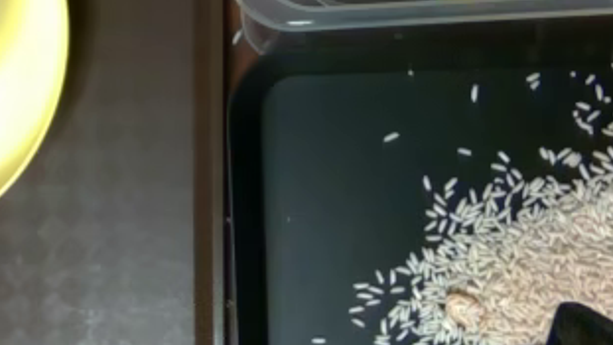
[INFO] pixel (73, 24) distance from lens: 267 mm.
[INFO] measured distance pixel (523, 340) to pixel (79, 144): 205 mm.
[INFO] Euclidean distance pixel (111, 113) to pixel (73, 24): 43 mm.
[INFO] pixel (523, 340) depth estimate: 283 mm.
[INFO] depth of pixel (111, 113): 272 mm.
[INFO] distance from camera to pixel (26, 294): 282 mm.
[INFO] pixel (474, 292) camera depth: 281 mm.
